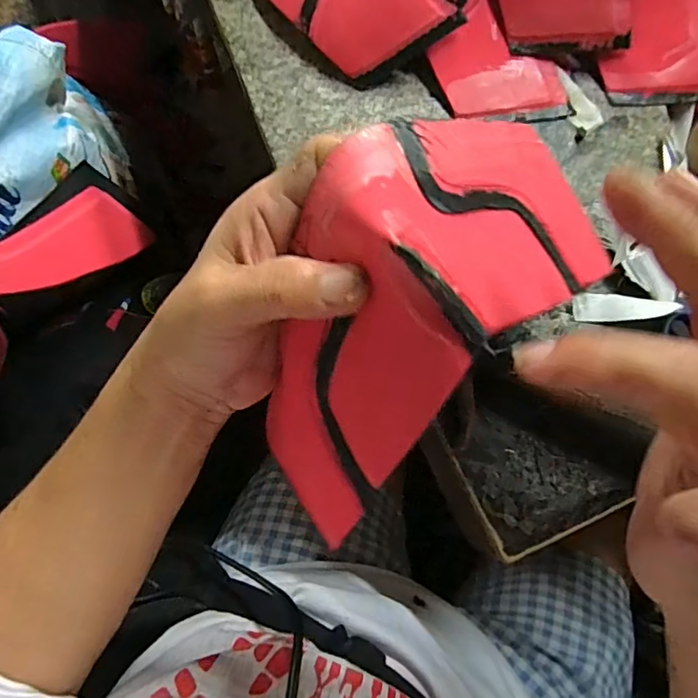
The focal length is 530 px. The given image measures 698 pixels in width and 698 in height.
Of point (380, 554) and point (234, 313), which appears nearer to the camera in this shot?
point (234, 313)

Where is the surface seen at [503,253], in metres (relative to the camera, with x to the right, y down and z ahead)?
(0.055, -0.034, 0.190)

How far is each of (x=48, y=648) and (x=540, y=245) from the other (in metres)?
0.288

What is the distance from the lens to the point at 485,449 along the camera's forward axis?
33.0 centimetres

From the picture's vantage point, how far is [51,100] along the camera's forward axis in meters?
0.494

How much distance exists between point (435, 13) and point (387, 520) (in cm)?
42.3

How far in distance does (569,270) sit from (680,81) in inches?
10.17

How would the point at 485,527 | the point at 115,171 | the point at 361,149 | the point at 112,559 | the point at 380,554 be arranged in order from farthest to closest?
the point at 115,171 > the point at 380,554 > the point at 485,527 > the point at 112,559 > the point at 361,149

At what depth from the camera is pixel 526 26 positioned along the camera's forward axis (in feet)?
1.161

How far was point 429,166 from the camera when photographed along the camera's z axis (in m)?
0.185

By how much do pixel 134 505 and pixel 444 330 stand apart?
0.175 meters

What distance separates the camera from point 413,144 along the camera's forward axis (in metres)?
0.187

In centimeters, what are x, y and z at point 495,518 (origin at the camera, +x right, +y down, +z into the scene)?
(8.8, 10.2, 32.0)

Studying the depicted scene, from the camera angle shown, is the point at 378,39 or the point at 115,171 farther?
the point at 115,171

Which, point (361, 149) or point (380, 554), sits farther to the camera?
point (380, 554)

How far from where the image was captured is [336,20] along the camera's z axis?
0.349 m

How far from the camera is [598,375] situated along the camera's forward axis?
145 millimetres

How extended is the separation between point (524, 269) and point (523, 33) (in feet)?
0.814

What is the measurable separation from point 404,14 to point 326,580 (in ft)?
1.317

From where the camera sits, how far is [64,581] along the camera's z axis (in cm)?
24.5

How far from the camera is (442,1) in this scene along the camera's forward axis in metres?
0.340

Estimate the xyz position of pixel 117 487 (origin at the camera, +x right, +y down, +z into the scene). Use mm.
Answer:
(-106, 64, 242)

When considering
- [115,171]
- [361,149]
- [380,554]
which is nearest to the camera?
[361,149]
